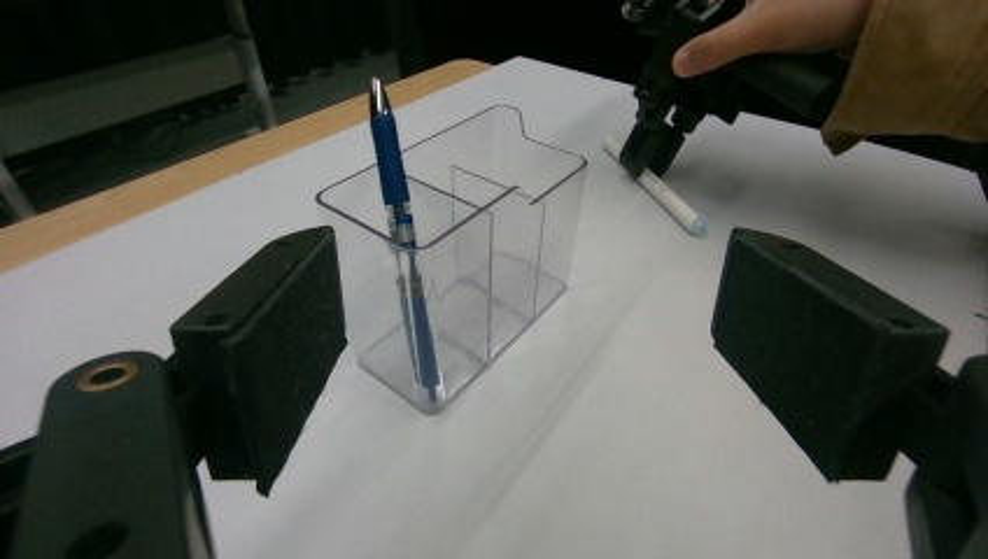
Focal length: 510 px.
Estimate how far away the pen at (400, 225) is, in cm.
22.8
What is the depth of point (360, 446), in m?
0.234
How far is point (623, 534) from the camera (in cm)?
20.5
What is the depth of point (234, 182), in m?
0.410
